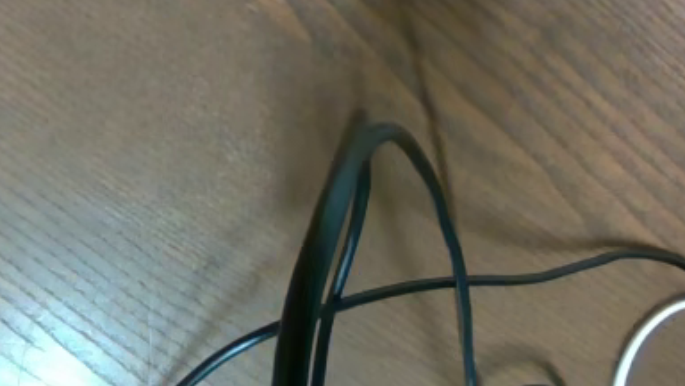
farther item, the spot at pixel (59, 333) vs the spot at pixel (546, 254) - The spot at pixel (546, 254).
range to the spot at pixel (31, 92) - 24.4 cm.
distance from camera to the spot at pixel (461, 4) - 29.1 cm.
